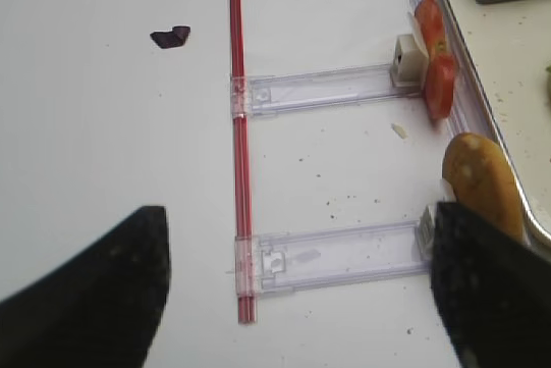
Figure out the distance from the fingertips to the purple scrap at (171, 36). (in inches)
14.5

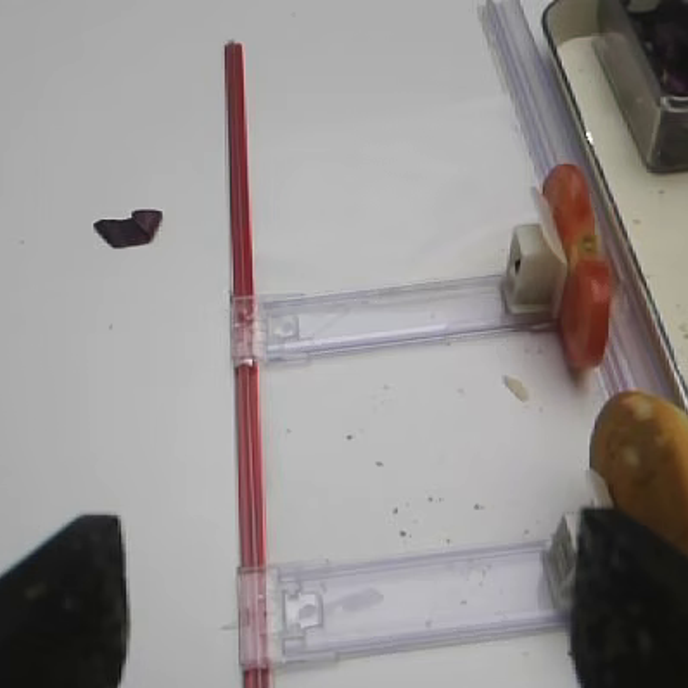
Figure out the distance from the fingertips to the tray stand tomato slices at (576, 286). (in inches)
10.2

